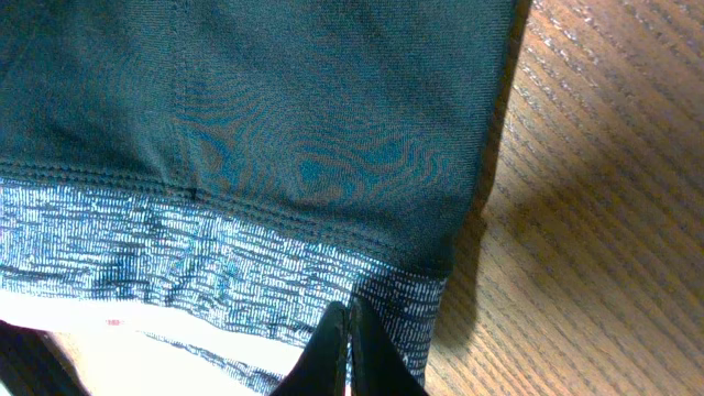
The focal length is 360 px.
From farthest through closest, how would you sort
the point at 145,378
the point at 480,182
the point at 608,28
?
the point at 145,378
the point at 480,182
the point at 608,28

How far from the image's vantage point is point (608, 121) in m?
0.081

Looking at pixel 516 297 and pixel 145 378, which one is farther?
pixel 145 378

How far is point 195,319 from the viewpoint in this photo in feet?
0.372

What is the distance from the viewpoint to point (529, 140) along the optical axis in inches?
3.49

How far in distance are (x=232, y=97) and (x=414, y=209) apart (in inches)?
2.28

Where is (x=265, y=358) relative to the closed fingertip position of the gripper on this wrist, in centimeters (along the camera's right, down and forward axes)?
(-2.5, 1.5, 1.4)

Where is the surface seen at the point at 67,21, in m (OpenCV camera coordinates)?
(-0.087, -0.054, 0.109)

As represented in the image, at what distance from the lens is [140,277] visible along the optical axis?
0.376 feet

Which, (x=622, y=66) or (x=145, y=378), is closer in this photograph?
(x=622, y=66)

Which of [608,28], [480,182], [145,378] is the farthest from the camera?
[145,378]

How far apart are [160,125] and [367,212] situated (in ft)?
0.221

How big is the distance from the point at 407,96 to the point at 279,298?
0.216 ft

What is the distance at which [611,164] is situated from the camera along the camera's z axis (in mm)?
83

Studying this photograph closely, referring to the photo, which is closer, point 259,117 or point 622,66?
point 622,66

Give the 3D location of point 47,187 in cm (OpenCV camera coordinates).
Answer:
(-9.4, -0.3, 11.0)

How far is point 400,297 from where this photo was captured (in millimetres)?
92

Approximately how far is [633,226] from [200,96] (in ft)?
0.383

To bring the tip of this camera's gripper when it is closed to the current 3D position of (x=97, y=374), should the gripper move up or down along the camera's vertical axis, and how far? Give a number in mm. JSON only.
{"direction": "down", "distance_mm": 82}

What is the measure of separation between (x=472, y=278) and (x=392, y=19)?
0.074 meters

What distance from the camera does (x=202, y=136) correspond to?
0.103 meters

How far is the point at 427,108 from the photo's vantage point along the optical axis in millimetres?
85

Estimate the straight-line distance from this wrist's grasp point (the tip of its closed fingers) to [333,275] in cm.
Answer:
1.4

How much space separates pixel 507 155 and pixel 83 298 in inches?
5.39

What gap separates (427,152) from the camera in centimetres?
8.7

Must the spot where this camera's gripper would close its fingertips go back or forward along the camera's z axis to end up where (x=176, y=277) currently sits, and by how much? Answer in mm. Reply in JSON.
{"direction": "forward", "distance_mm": 19}

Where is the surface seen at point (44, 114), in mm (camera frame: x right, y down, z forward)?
(-96, -26, 112)
